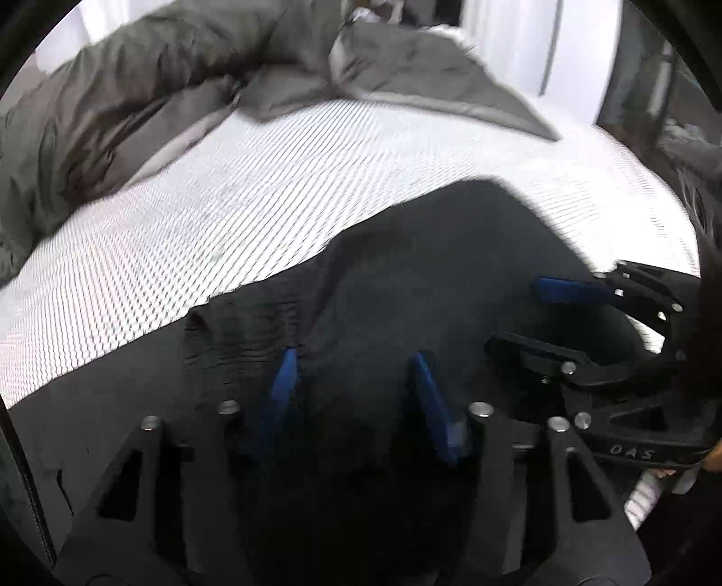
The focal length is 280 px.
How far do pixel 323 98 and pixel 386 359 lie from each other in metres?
0.537

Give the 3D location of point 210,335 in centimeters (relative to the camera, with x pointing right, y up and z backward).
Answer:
(-8.4, -2.5, -14.8)

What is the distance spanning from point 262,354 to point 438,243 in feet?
0.448

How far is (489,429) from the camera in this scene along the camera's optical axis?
6.5 centimetres

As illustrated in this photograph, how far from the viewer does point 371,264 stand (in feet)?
0.578

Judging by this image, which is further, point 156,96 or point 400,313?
point 156,96

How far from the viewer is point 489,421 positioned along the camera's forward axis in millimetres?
70

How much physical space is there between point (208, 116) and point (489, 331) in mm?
585

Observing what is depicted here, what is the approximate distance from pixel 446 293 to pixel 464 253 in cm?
4.0

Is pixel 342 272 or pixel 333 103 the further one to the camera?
pixel 333 103

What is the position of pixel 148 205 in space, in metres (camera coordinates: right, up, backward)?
(-0.277, 0.118, -0.290)

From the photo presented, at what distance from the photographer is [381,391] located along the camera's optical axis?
12.7 cm

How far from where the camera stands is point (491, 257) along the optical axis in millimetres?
181

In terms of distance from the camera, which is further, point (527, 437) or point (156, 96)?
point (156, 96)

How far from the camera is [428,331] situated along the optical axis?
147 mm

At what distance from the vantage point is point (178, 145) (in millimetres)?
373

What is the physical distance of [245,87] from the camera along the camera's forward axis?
1.424 ft
